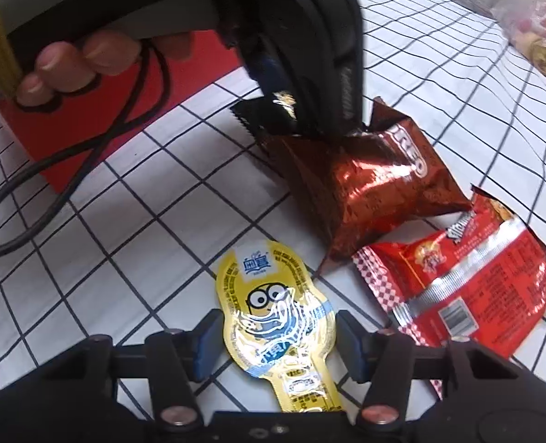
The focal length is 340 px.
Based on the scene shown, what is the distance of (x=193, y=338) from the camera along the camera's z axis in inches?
4.00

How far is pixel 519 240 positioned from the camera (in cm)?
14.7

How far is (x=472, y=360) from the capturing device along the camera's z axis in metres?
0.075

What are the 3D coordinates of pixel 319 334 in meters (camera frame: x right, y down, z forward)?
(0.021, 0.052, 0.150)

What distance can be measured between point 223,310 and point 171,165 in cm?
11.3

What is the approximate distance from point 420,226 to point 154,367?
170mm

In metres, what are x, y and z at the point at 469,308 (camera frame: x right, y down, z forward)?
(0.096, 0.042, 0.143)

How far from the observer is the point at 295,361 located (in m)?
0.144

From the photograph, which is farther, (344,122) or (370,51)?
(370,51)

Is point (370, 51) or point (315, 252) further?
point (370, 51)

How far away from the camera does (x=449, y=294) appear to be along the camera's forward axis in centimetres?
14.8

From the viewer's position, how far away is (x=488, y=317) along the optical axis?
0.459 ft

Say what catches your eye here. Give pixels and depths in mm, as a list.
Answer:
- bench [495,110]: 263 mm
- yellow snack [275,316]: 155 mm

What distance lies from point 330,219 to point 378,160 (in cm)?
3.7

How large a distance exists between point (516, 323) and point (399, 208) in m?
0.088

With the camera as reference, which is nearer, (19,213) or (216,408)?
(216,408)

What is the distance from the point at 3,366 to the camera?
0.469 ft

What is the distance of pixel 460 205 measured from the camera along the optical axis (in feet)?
0.530
